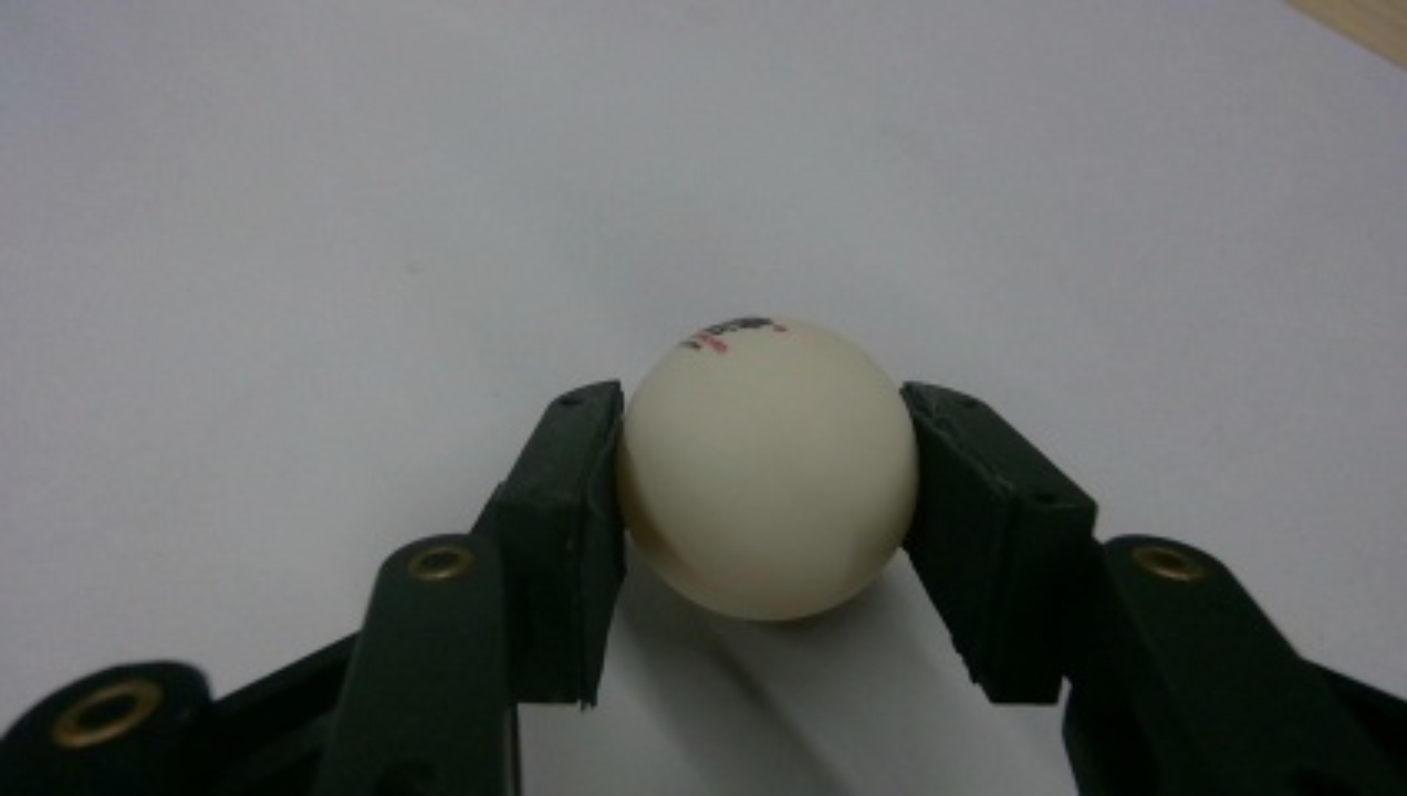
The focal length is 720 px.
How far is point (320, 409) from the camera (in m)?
0.12
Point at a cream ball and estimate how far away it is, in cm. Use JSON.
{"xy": [764, 469], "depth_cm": 7.1}
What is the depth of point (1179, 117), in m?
0.17
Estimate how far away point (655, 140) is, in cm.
15.0
